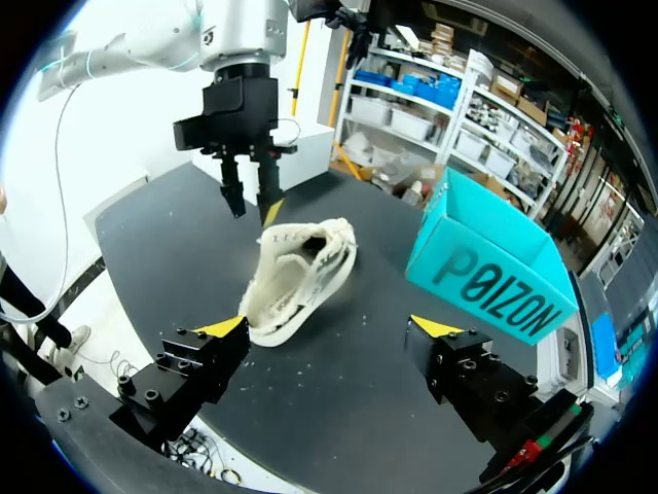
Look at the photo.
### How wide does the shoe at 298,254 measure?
11.4 centimeters

